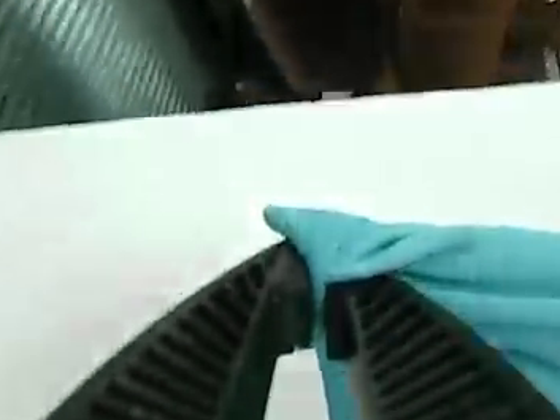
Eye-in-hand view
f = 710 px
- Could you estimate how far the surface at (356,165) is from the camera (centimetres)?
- about 28.4 cm
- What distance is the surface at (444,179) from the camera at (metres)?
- about 0.271 m
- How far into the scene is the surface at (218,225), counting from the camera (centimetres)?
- about 27.8 cm
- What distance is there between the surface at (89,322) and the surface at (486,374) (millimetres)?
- about 198 mm
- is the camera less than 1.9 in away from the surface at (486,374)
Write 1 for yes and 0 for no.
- 0
